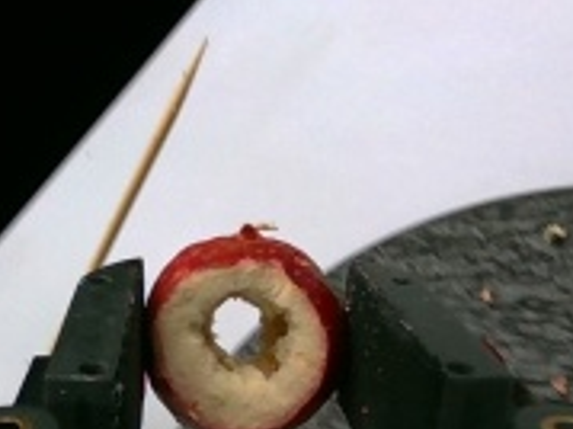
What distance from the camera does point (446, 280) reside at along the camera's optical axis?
0.714ft

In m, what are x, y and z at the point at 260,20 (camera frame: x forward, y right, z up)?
(0.487, -0.020, 0.131)

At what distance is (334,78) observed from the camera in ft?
1.230

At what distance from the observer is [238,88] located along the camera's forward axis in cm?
43.3

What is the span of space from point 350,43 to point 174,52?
19.8 cm

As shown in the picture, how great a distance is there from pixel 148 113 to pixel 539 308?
34.8 centimetres

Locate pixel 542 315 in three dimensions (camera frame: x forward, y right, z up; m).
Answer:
(0.197, 0.068, -0.028)

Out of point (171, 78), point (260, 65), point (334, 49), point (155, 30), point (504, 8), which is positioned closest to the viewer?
point (504, 8)

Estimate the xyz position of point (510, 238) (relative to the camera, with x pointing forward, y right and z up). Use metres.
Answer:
(0.213, 0.064, -0.007)

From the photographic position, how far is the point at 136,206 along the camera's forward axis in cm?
40.1

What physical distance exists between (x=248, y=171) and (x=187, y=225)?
0.041 m

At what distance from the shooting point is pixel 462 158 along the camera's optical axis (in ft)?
0.913

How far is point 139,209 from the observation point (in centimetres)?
39.7

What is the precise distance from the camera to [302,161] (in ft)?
1.108

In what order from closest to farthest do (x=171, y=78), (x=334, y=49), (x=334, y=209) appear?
1. (x=334, y=209)
2. (x=334, y=49)
3. (x=171, y=78)

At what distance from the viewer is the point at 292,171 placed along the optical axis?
0.337m

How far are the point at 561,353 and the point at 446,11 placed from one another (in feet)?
0.709

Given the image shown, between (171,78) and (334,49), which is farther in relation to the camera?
(171,78)

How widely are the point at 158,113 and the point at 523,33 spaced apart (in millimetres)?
249

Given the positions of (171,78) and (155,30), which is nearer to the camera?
(171,78)

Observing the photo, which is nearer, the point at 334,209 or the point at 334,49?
the point at 334,209

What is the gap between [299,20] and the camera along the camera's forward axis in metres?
0.450

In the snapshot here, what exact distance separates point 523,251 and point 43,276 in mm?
295
